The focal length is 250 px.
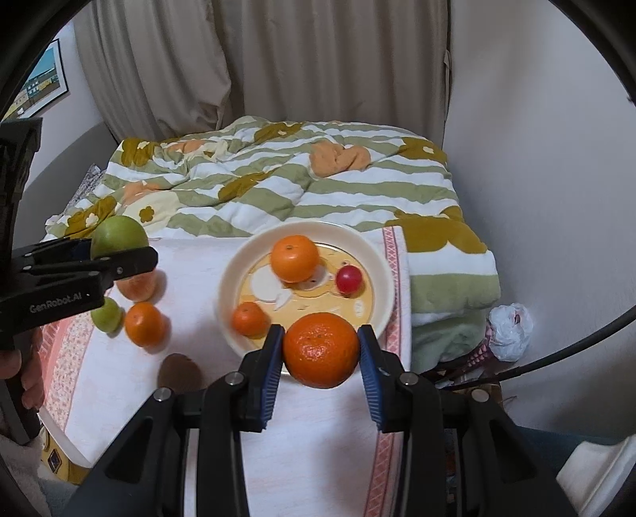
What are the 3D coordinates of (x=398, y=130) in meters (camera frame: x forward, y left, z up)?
(1.002, -0.387, 0.686)

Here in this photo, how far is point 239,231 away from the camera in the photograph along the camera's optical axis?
614mm

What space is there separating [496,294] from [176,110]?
1647 mm

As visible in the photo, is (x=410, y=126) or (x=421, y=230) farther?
(x=410, y=126)

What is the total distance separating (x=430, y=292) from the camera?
427 millimetres

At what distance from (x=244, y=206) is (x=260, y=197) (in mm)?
53

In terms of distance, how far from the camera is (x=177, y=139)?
1086mm

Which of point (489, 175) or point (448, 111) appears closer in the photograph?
point (489, 175)

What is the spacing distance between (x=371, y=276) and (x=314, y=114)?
4.109 ft

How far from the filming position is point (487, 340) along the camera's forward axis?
53.9 centimetres

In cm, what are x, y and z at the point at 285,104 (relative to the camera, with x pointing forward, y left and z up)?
(114.3, 19.0, 95.0)

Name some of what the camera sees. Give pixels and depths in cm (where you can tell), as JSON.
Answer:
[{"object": "cream plate", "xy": [230, 286], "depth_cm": 28.5}, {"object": "small green fruit", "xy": [107, 313]}, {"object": "orange mandarin", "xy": [321, 349], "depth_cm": 10.0}, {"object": "red fruit", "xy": [350, 279], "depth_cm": 27.0}, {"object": "white plastic bag", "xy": [510, 330], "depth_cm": 48.3}, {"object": "small mandarin", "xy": [250, 318], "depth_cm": 24.1}]

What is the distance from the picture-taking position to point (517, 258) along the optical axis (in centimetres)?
54.2

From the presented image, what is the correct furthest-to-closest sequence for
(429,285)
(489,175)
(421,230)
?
(489,175)
(421,230)
(429,285)

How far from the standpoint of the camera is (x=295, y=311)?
276 millimetres

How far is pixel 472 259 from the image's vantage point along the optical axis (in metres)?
0.409

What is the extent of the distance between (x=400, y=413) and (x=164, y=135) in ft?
5.663

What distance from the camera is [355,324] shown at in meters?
0.260
